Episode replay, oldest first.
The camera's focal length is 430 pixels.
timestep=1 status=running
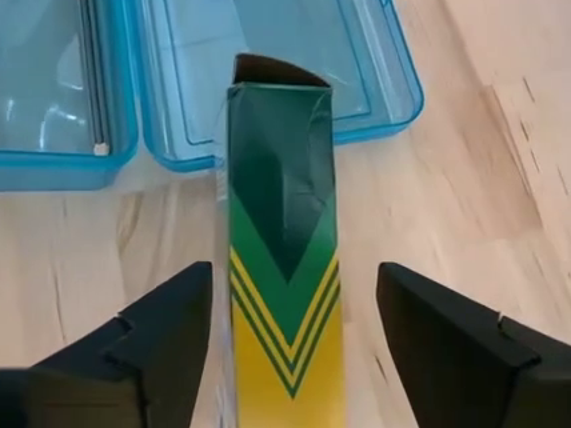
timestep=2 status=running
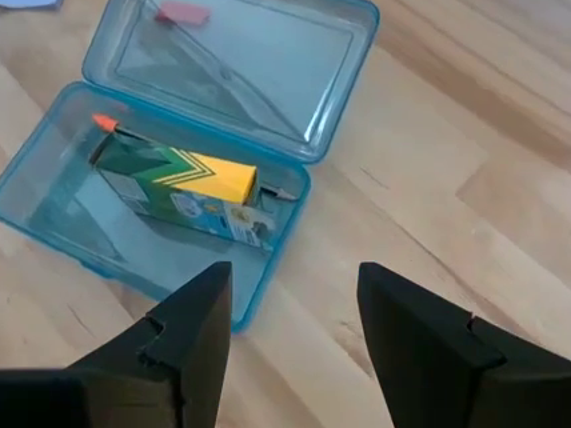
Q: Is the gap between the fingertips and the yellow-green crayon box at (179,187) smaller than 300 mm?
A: yes
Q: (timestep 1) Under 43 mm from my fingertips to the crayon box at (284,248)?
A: yes
